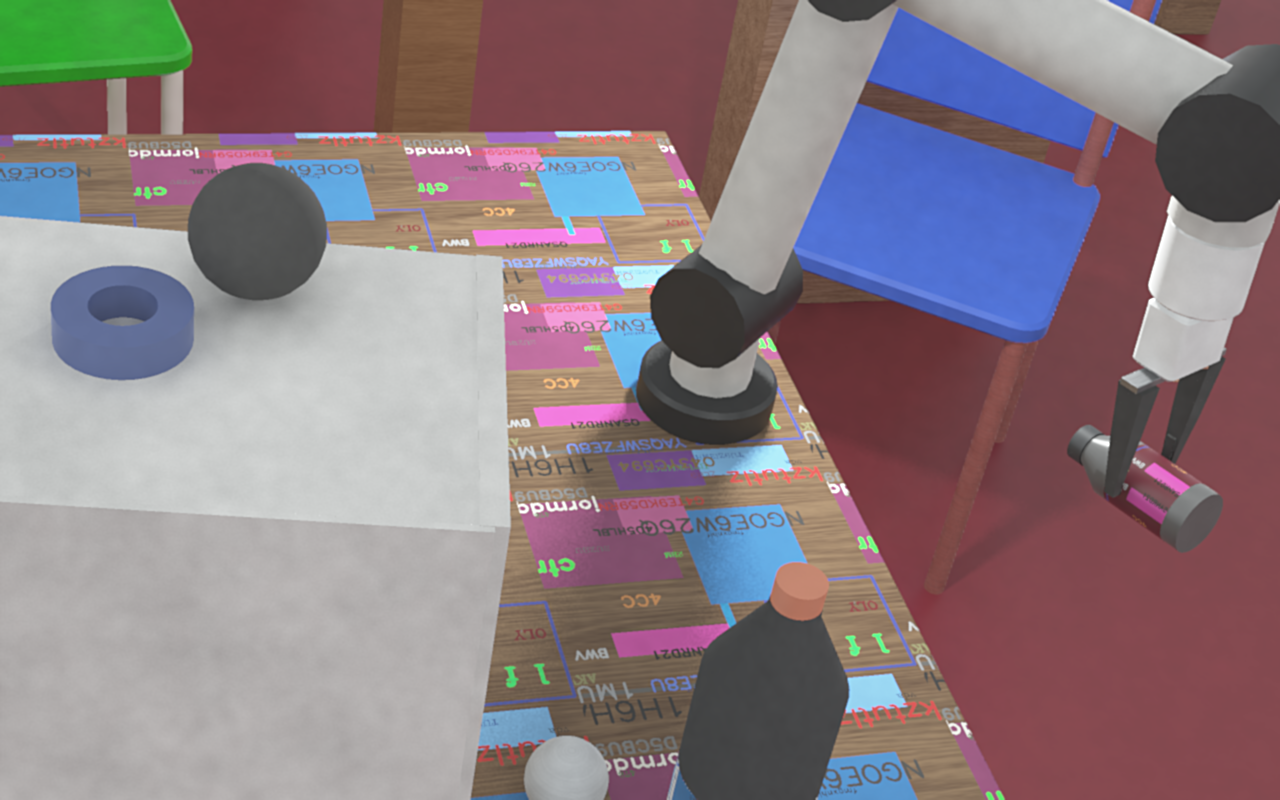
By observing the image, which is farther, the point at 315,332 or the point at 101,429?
the point at 315,332

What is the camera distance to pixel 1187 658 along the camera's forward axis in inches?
103.46

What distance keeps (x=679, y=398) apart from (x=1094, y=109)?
456 millimetres

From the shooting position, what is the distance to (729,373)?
1.63 metres

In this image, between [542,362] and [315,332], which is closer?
[315,332]

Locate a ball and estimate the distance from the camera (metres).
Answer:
(257, 231), 0.906 metres

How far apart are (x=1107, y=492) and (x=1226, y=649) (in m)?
1.30

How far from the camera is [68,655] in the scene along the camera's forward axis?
2.867 feet

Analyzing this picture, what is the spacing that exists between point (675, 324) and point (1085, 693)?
118.2 centimetres

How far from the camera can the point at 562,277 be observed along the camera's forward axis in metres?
1.81

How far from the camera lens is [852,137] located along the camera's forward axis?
8.771 feet

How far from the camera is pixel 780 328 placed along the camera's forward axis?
3.09 meters

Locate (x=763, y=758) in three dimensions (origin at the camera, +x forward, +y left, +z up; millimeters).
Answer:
(1096, -70, -203)

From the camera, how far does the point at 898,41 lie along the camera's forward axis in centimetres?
266.2

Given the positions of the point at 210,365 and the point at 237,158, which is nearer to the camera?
the point at 210,365

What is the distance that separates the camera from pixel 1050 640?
261.5 centimetres

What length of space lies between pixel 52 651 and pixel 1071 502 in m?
2.18

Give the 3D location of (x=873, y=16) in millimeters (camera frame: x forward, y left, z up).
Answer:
(1368, -165, 271)
